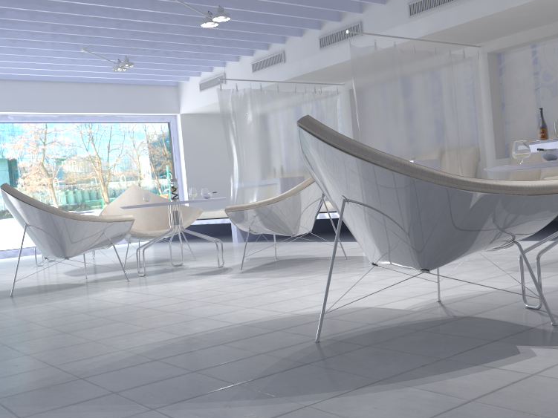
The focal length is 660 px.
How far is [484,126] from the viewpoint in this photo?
7323 millimetres

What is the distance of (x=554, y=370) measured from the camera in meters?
1.64

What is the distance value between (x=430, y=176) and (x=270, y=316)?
1.09 metres

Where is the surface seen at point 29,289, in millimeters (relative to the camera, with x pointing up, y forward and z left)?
(-577, 4692, 1779)

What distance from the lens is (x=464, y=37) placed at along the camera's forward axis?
274 inches

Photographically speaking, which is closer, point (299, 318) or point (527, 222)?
point (527, 222)

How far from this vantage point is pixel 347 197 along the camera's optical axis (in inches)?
87.2

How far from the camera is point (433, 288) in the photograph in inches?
122

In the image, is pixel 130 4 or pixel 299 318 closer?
pixel 299 318

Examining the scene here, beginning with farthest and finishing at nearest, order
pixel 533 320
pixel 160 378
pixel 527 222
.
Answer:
pixel 533 320 → pixel 527 222 → pixel 160 378

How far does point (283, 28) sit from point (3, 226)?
228 inches

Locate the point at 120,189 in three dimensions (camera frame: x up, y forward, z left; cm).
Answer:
(35, 1192, 286)

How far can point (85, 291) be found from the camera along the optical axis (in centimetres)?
429

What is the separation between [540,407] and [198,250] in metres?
5.98

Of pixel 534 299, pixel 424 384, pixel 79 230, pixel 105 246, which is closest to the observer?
pixel 424 384

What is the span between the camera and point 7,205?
452 centimetres

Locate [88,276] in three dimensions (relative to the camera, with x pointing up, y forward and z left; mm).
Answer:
(-545, 5309, 1540)

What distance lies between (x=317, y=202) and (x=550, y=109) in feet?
11.5

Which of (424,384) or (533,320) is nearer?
(424,384)

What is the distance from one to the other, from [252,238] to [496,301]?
216 inches

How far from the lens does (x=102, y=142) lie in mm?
11750

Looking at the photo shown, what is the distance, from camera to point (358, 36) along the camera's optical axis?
7.39 m

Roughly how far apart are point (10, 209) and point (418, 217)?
3.42m
